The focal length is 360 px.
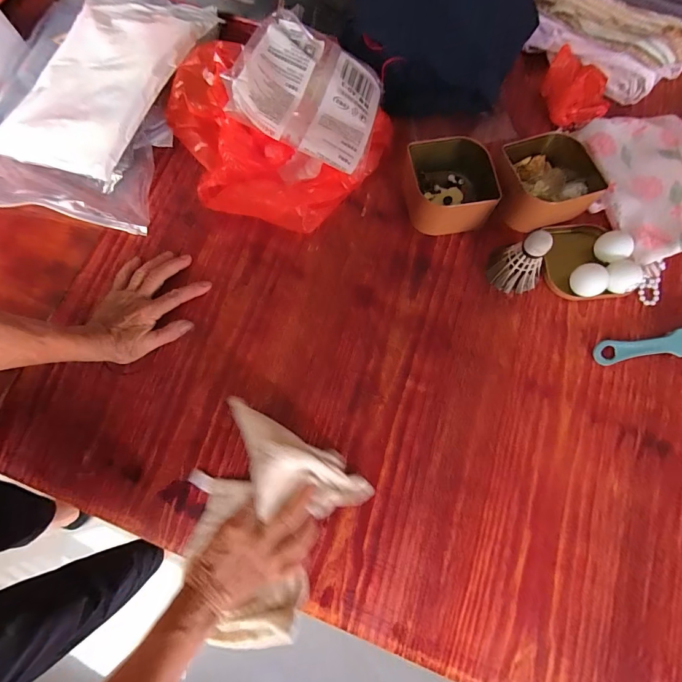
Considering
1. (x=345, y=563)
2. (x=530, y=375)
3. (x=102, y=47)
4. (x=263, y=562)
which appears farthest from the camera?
(x=102, y=47)

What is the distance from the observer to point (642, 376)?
42.8 cm

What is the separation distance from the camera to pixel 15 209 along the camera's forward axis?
1.685 feet

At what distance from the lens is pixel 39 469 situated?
0.423 m

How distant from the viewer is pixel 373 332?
0.452 m

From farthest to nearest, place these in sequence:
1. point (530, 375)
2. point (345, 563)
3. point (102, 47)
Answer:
point (102, 47) → point (530, 375) → point (345, 563)

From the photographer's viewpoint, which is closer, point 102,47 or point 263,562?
point 263,562

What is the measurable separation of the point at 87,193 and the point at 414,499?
580 millimetres

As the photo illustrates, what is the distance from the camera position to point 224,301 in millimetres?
462

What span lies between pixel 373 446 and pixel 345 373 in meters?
0.090

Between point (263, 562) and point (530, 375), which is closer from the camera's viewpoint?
point (263, 562)

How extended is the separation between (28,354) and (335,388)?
0.312 meters

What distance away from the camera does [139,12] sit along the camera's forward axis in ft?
1.762

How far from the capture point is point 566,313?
1.482 feet

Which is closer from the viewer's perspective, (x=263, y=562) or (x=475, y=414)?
(x=263, y=562)

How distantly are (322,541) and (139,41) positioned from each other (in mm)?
695

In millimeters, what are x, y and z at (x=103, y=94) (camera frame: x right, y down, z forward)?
(-317, -328, 482)

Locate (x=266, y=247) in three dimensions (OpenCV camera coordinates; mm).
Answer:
(-99, -124, 482)

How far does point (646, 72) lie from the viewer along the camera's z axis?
0.493m

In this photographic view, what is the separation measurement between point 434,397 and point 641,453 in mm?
238

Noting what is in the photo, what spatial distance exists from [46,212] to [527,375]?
679 millimetres

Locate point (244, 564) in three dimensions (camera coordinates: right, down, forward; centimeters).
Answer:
(-9.3, 21.7, 35.0)

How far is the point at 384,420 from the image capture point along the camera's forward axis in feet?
1.393
